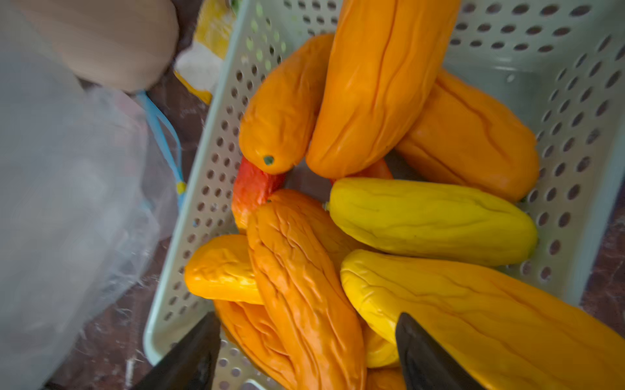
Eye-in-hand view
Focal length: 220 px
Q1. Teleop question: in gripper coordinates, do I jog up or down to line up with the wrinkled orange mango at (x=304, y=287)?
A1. Go down.

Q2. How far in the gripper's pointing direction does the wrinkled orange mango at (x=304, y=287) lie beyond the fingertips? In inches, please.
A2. 1.5 inches more.

